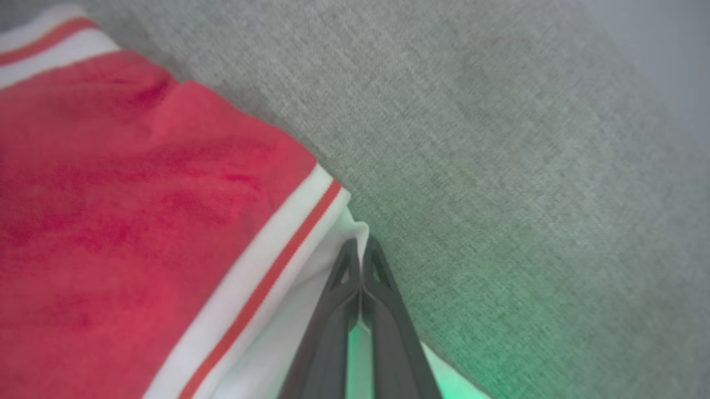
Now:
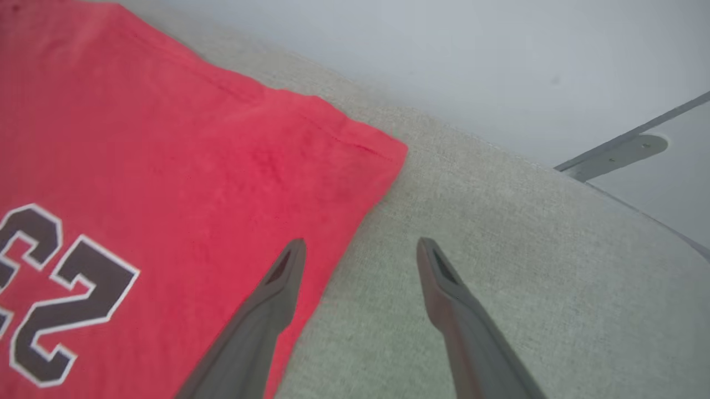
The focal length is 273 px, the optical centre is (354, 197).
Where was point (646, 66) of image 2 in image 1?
out of view
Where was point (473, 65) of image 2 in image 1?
out of view
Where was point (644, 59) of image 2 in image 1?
out of view
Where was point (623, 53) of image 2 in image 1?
out of view
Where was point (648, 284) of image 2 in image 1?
out of view
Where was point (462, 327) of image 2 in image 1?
on the gripper
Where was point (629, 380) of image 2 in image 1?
out of view
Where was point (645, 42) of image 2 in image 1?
out of view
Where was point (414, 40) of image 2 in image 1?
out of view
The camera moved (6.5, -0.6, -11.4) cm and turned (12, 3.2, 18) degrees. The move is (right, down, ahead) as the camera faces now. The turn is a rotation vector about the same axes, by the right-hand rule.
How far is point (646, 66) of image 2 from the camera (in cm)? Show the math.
In image 1: out of view, so can't triangulate
Estimated depth ~ 22.6 cm
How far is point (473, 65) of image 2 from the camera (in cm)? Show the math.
In image 1: out of view, so can't triangulate
Estimated depth ~ 29.5 cm
